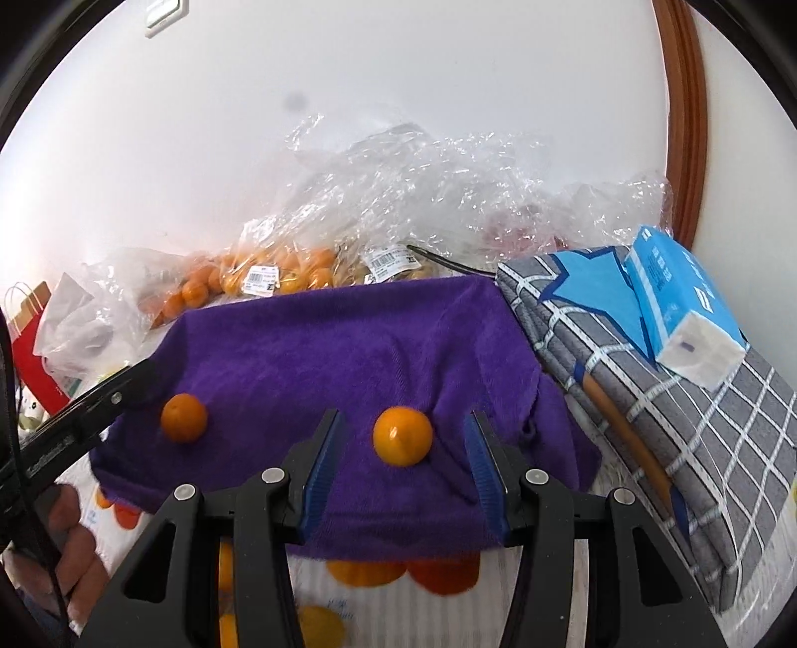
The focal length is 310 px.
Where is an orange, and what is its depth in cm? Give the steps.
Pixel: (402, 430)
Edge pixels: (373, 433), (432, 440)
Size in the image = √((432 − 373)² + (440 − 433)²) = 59 px
Physical size ≈ 3.4 cm
Distance from the camera = focal length × physical size ÷ size in the image = 310 × 3.4 ÷ 59 = 17.9 cm
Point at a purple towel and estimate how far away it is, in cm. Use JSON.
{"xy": [441, 347], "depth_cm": 23.4}
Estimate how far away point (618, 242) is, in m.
0.303
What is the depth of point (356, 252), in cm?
32.7
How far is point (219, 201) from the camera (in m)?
0.367
